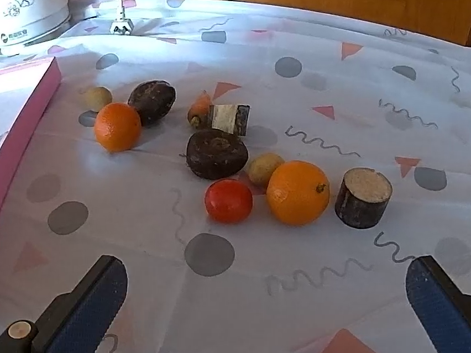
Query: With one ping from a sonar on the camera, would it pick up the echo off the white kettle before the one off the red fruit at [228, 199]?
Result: no
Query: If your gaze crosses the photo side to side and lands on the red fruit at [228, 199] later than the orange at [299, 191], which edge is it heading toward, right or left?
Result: left
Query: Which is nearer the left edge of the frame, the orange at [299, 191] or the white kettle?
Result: the white kettle
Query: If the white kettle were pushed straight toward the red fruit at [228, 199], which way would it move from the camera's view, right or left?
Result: right
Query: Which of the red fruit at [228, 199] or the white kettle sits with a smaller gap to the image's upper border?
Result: the white kettle
